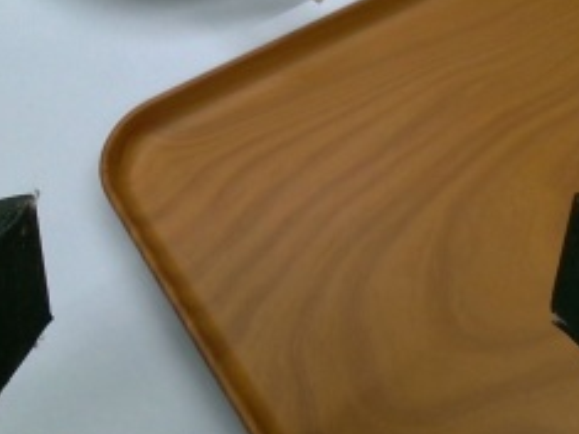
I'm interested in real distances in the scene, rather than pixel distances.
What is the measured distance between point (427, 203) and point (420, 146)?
0.026 metres

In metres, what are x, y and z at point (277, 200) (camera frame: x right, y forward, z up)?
(-0.005, 0.196, 0.006)

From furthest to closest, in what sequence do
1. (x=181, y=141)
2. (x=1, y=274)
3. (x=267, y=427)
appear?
(x=181, y=141), (x=267, y=427), (x=1, y=274)

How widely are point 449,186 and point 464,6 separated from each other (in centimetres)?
10.5

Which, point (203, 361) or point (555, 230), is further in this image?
point (555, 230)

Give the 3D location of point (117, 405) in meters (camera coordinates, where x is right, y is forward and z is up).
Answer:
(-0.054, 0.163, -0.058)

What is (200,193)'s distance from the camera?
19.7 cm

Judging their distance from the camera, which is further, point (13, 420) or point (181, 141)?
point (181, 141)

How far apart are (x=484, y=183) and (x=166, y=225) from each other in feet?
0.386

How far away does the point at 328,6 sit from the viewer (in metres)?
0.261

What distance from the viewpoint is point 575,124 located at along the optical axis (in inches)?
8.56

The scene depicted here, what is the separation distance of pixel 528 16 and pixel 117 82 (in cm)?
19.2

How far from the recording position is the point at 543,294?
179 mm

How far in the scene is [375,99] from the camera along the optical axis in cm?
22.2

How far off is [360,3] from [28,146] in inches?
6.19

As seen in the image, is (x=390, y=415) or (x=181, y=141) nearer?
(x=390, y=415)

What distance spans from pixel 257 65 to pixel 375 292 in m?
0.108

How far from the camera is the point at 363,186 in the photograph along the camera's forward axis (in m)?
0.200

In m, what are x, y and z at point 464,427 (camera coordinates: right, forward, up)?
(0.050, 0.157, -0.061)

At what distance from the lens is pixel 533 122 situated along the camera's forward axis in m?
0.218

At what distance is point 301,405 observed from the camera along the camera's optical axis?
0.520 ft

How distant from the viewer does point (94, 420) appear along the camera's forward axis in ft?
0.528

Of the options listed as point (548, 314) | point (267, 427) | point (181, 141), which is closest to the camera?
point (267, 427)
